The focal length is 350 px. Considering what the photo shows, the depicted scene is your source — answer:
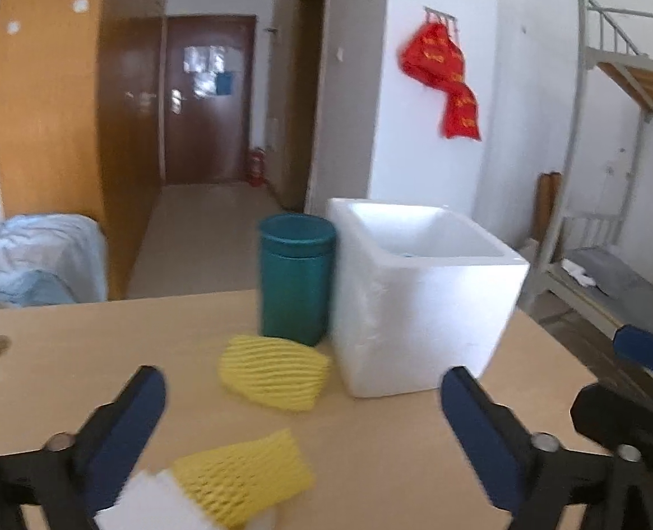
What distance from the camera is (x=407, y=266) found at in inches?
10.63

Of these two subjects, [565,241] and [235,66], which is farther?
[235,66]

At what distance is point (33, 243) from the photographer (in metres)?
1.013

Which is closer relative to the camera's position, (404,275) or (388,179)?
(404,275)

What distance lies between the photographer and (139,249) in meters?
2.119

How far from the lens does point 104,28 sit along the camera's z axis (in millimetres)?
1013

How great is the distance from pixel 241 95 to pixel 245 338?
12.320ft

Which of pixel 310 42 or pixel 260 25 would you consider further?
pixel 260 25

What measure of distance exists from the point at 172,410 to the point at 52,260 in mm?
1069

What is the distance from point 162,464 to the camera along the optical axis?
24.0cm

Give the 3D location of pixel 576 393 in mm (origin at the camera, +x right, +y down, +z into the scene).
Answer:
(344, 170, 353)

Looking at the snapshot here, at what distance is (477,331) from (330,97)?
1.937m

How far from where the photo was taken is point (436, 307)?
0.295m

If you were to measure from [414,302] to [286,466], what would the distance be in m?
0.168

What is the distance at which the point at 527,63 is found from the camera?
5.179 ft

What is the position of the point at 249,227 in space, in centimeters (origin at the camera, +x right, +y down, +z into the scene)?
(-61.0, -29.6, 267.8)

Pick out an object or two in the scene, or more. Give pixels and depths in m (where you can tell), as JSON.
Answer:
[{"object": "white foam box", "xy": [424, 307], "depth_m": 0.292}, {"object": "teal cylinder bin", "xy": [297, 276], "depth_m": 0.361}, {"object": "bunk bed", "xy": [629, 284]}, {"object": "wooden table", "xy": [390, 486], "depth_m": 0.250}]

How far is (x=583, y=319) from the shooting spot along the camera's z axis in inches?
66.19
